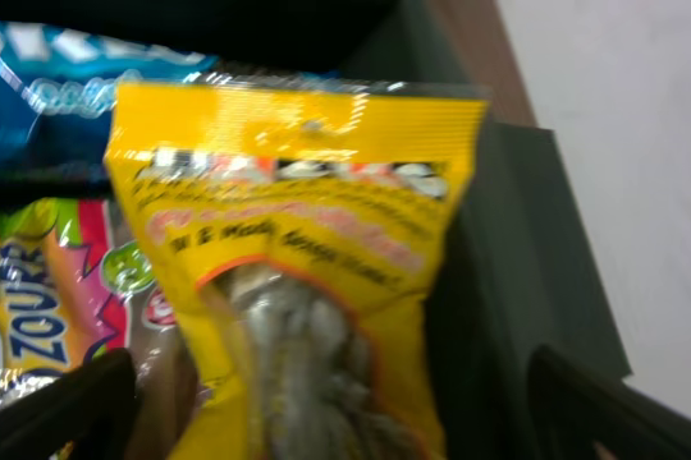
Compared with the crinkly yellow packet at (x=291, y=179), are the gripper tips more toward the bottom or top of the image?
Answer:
Bottom.
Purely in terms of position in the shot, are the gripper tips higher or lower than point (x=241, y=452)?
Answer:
Higher.
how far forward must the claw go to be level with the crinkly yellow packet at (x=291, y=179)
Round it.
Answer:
Around 3 cm.
